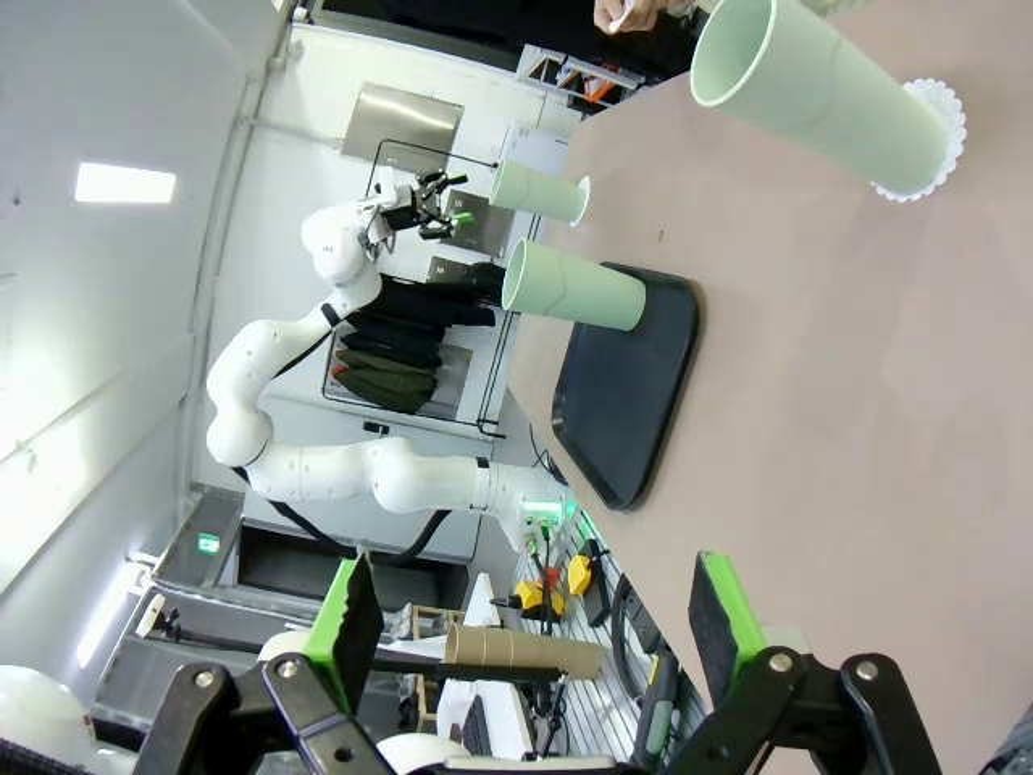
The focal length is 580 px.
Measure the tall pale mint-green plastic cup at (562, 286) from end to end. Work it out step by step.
True span ≈ 16.9 cm
Endpoints: (508, 272), (643, 309)
Span in pixels = √((643 - 508)² + (309 - 272)²) = 140 px
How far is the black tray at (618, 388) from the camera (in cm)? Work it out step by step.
True span ≈ 26.5 cm
Endpoints: (588, 480), (655, 273)
Span in pixels = √((655 - 588)² + (480 - 273)²) = 218 px
Depth = focal length × true span / span in pixels = 580 × 26.5 / 218 = 70.5 cm
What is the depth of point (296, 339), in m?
1.052
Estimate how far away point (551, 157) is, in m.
4.077
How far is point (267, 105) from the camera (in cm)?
377.9
